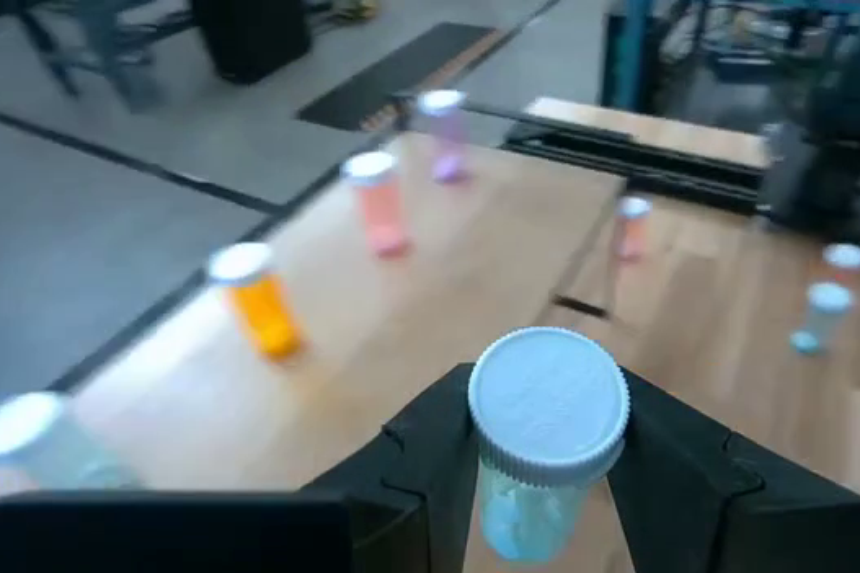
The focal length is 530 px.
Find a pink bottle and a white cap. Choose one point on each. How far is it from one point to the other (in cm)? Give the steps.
Pink bottle: pixel (371, 173), depth ≈ 30.5 cm
White cap: pixel (549, 394), depth ≈ 8.6 cm
Difference in the image plane ≈ 12.0 cm
Depth difference = 30.5 - 8.6 = 21.9 cm
Total distance = √(difference in the image plane² + depth difference²) = √(12.0² + 21.9²) = 25.0 cm
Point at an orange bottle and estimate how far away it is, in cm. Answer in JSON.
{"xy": [240, 263], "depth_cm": 25.0}
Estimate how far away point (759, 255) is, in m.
0.541
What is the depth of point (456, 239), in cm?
35.0
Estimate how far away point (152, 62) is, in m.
3.274
